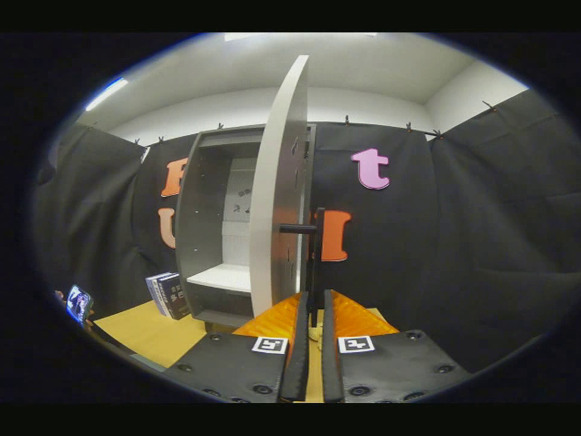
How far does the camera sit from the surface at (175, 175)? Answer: Depth: 109.7 cm.
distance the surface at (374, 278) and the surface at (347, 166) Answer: Just about 66.5 cm.
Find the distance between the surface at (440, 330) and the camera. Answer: The surface at (440, 330) sits about 67.2 cm away.
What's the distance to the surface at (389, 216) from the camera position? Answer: Roughly 88.3 cm.
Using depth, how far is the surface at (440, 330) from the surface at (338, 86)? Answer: It comes to 265.1 cm.
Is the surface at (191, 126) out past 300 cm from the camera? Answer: No
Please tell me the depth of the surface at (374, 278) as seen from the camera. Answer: Approximately 86.6 cm.
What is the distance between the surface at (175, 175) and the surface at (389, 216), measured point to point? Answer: The distance is about 128.8 cm.
